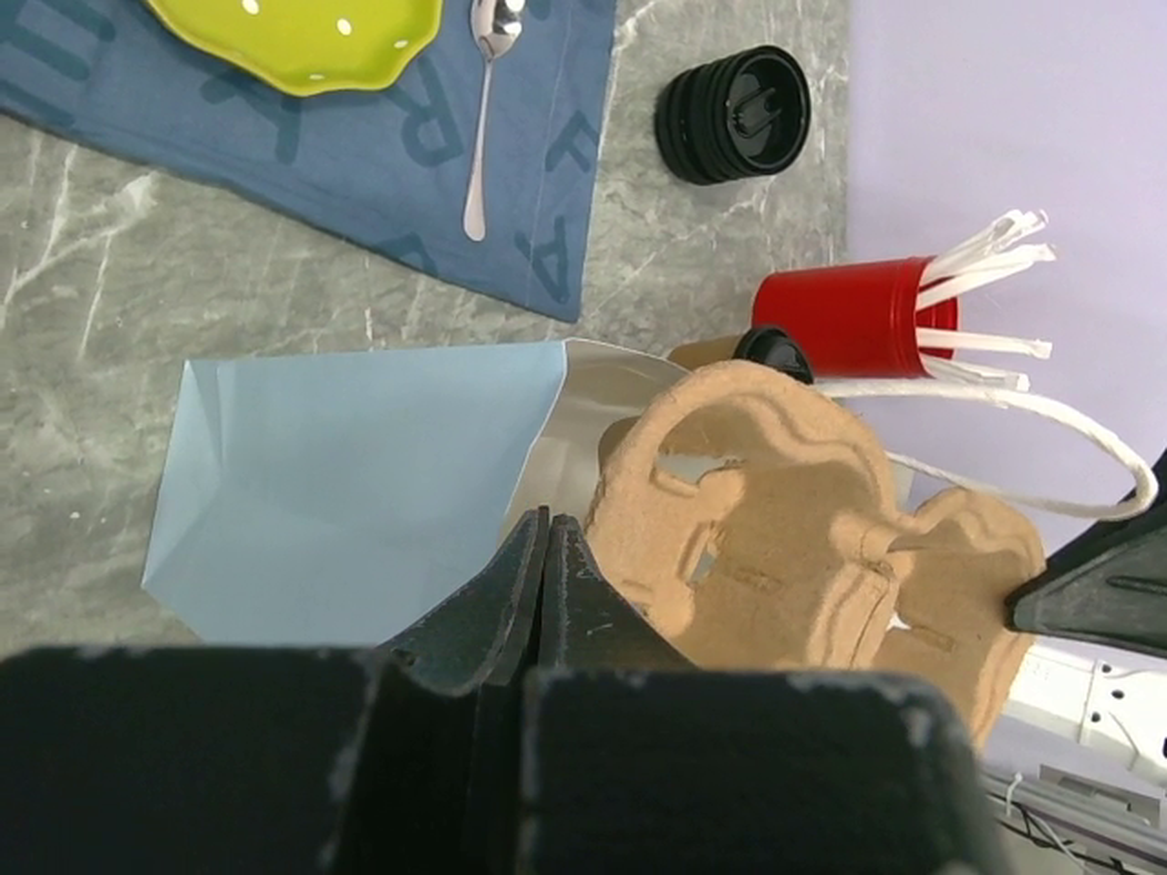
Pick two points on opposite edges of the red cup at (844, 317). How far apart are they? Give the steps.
True size ≈ 18.4 cm
Opposite edges: (753, 317), (958, 317)
Size in the image = 958 - 753 = 205 px
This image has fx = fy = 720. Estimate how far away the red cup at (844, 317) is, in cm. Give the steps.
Distance = focal length * true size / size in the image = 720 * 18.4 / 205 = 64.6 cm
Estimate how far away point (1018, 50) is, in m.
0.707
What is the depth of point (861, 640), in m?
0.218
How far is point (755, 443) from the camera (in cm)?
18.6
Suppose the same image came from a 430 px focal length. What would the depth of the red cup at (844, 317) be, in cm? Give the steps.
Distance = focal length * true size / size in the image = 430 * 18.4 / 205 = 38.6 cm
